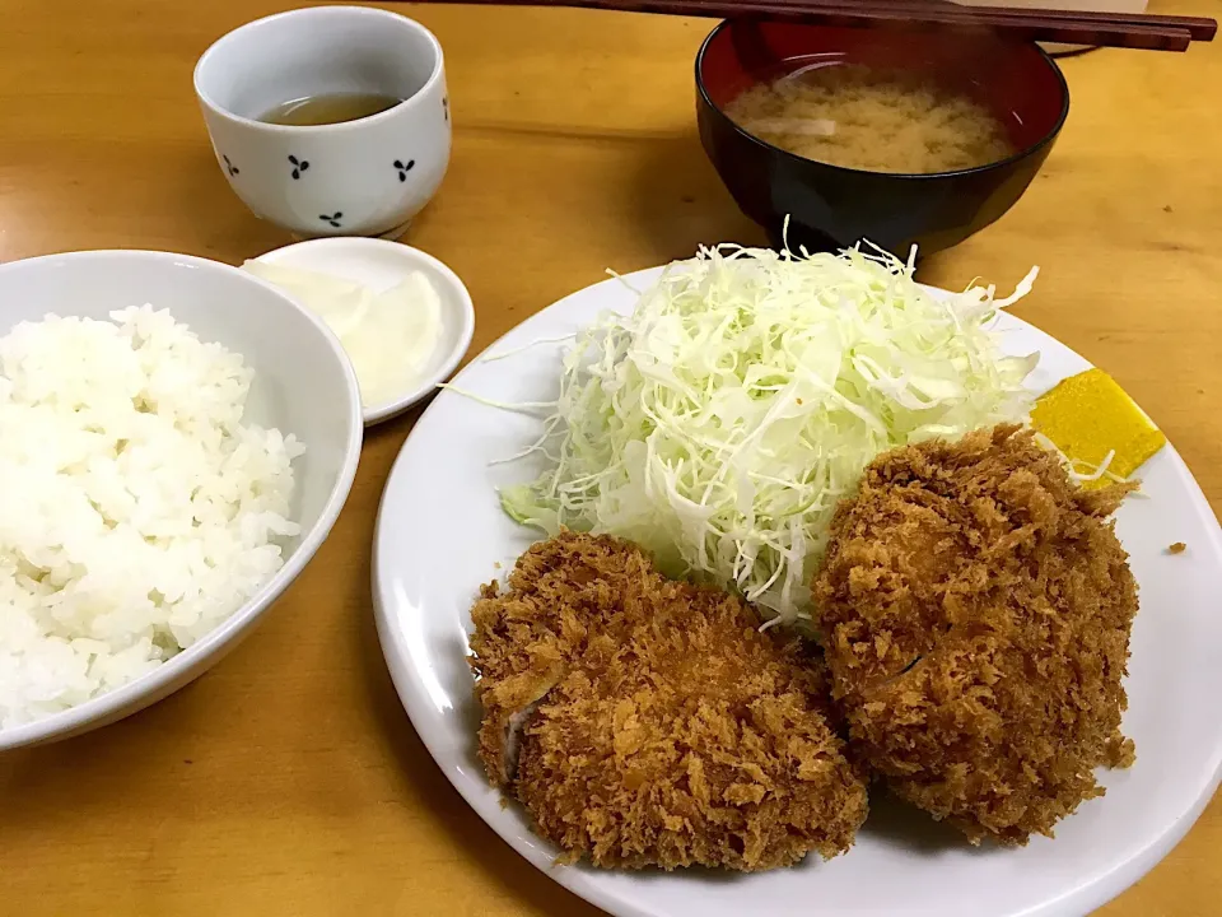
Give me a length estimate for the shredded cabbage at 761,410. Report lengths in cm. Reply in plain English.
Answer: around 16.3 cm
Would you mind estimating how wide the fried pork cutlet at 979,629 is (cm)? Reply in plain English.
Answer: That'd be about 9.5 cm.
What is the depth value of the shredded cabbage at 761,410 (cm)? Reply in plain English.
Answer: Roughly 36.8 cm.
